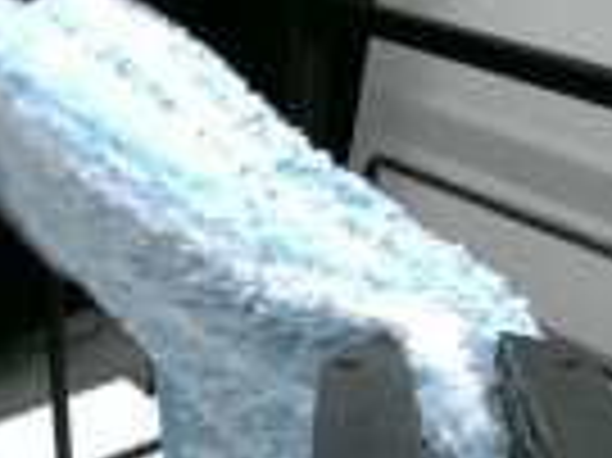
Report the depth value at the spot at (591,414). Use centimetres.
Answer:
I'd estimate 8.7 cm.
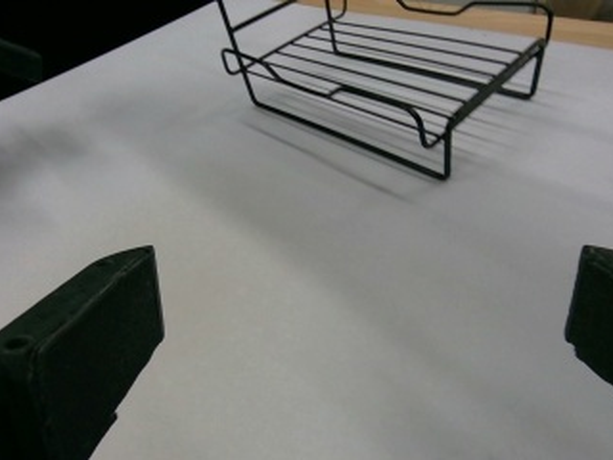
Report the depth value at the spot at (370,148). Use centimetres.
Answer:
I'd estimate 28.5 cm.
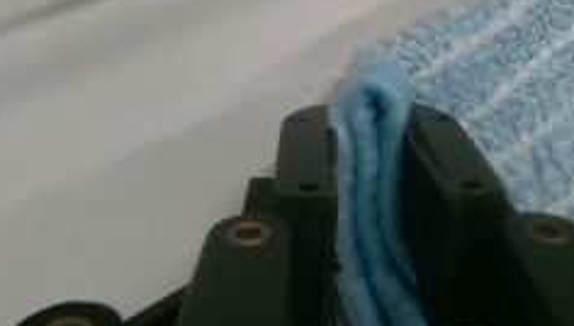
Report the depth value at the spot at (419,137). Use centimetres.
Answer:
I'd estimate 8.4 cm.
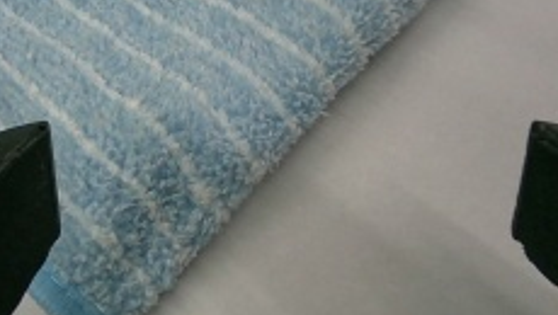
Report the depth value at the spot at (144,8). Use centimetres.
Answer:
I'd estimate 15.3 cm.
